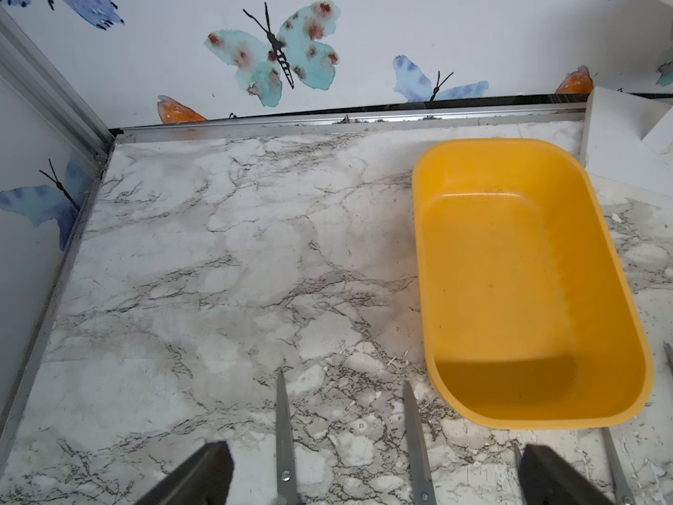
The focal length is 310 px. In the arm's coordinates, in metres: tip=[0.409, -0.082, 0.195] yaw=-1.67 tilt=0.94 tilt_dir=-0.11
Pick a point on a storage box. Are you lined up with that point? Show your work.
Storage box: at (503, 269)
Going straight down, the gripper lands at: (373, 454)
Error right in the picture ≈ 0.133 m
Error up in the picture ≈ 0.158 m
Picture right, in the arm's axes = (cos(yaw), sin(yaw)) = (cos(-1.67), sin(-1.67)) = (-0.099, -0.995)
Picture up, in the arm's axes = (-sin(yaw), cos(yaw)) = (0.995, -0.099)
Move = error right * picture right + error up * picture up = 0.133 * (-0.099, -0.995) + 0.158 * (0.995, -0.099) = (0.144, -0.148) m
New position = tip + move = (0.409, -0.082) + (0.144, -0.148) = (0.553, -0.230) m
Length of the move = sqrt(0.144^2 + (-0.148)^2) = 0.206 m
Lined up (within 0.02 m)? 0.206 >= 0.02, so no
